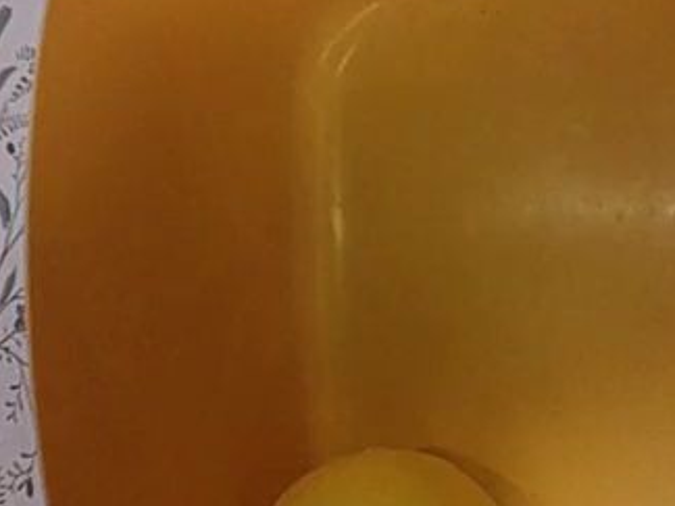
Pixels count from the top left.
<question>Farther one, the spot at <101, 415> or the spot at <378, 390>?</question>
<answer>the spot at <378, 390></answer>
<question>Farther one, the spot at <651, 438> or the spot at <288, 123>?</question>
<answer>the spot at <288, 123></answer>
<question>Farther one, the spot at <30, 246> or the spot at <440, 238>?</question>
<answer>the spot at <440, 238></answer>
